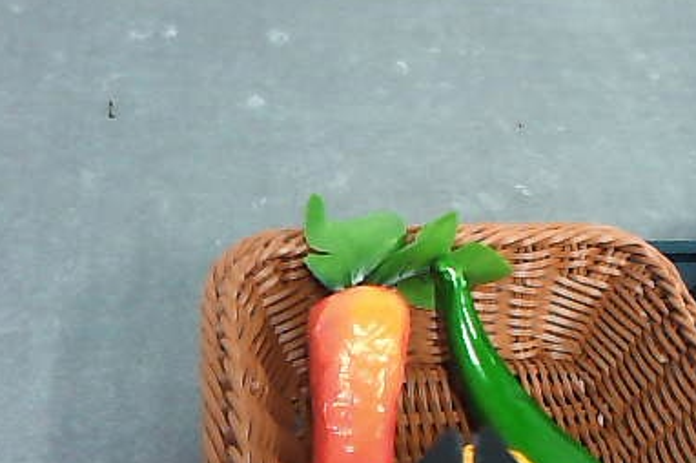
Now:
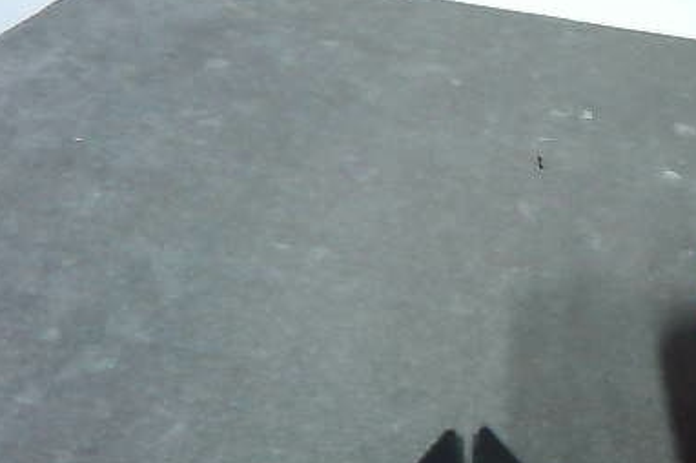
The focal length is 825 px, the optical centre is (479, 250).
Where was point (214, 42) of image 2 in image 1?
out of view
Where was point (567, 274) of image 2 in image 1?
[129, 255]
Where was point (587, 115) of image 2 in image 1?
[171, 32]
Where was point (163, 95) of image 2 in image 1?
out of view
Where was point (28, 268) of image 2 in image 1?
out of view
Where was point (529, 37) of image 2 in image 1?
out of view
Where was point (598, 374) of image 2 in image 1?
[150, 370]
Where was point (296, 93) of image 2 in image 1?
out of view
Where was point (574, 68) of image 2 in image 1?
out of view
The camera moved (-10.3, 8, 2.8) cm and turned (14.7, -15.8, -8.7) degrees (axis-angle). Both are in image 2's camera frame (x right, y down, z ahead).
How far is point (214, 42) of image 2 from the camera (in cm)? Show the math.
In image 1: out of view, so can't triangulate
Depth: about 57.5 cm
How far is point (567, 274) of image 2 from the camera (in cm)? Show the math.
In image 1: (129, 255)
Lens distortion: small
Without the rotation = (129, 255) rotated by (-14.7, 15.8, 8.7) degrees = (357, 429)
Shift in x = 357 - 567 = -210 px
Pixels from centre = 357 - 479 = -122 px
Depth = (focal length * move right - pixels from centre * move ahead) / shift = (825 * (-10.3) - (-122) * 2.8) / (-210) = (-8497.5 - (-341.6)) / (-210) = -8155.9 / (-210) = 38.8 cm
